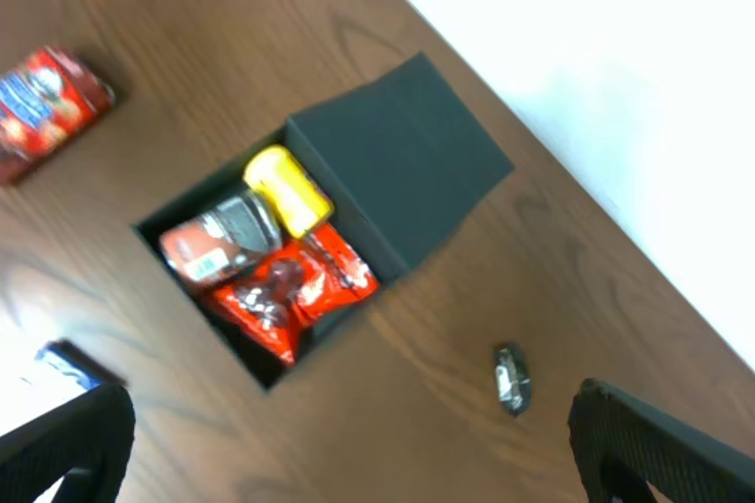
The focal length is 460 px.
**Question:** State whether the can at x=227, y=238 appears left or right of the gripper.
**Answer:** Left

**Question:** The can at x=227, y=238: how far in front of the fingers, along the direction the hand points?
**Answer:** Approximately 32.0 cm

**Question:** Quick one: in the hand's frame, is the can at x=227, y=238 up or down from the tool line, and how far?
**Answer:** Down by 9.7 cm

